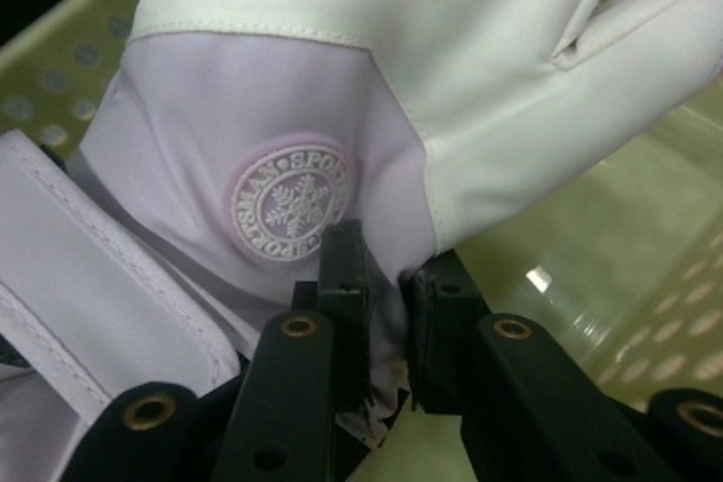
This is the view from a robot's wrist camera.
camera-to-round embossed badge @ x=292, y=195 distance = 3 in.
